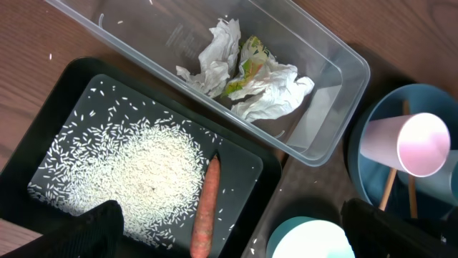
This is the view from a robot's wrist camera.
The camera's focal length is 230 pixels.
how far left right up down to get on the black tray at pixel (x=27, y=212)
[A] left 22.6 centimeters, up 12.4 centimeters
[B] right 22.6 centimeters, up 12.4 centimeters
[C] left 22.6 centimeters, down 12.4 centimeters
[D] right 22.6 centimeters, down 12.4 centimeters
C
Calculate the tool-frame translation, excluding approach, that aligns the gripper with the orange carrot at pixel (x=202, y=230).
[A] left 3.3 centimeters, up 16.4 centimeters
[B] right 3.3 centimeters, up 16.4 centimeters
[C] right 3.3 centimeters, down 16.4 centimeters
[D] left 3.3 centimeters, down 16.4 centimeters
D
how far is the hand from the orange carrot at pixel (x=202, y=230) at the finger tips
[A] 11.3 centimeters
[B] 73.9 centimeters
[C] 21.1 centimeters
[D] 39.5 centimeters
C
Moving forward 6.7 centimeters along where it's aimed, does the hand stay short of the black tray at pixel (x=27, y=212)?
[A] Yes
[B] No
A
